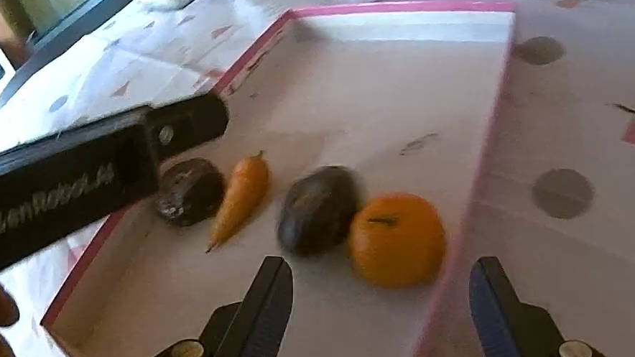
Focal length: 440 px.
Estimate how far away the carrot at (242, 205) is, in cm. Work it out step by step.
Actual span ≈ 4.9 cm
Edge pixels: (231, 237), (260, 153)
Apparent span = sqrt((260 - 231)^2 + (237 - 153)^2) = 89 px
Depth = focal length * actual span / apparent span = 440 * 4.9 / 89 = 24.2 cm
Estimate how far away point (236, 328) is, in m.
0.084
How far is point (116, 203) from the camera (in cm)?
8.7
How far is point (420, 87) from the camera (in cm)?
27.8
